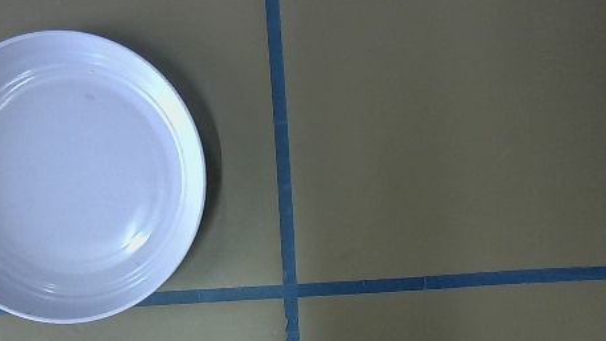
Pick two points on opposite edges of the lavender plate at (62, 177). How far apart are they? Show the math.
Physical span: about 19.8 cm
Edges: (60, 31), (60, 323)
Span in the image = 323 - 31 = 292 px
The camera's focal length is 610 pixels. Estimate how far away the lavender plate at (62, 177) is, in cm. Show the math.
Depth = focal length * physical span / span in the image = 610 * 19.8 / 292 = 41.4 cm
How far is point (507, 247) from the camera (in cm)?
44.1
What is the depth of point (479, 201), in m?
0.439
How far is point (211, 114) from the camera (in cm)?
43.7
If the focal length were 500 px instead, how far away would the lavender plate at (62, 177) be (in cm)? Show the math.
Depth = focal length * physical span / span in the image = 500 * 19.8 / 292 = 33.9 cm
